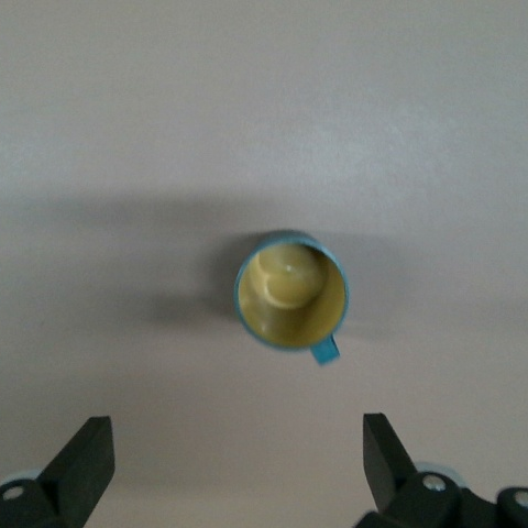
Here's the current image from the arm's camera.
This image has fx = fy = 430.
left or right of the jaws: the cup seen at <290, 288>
Right
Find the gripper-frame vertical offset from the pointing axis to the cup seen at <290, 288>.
1.2 centimetres up
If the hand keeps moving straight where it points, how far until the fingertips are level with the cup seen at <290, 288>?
Approx. 23.3 centimetres
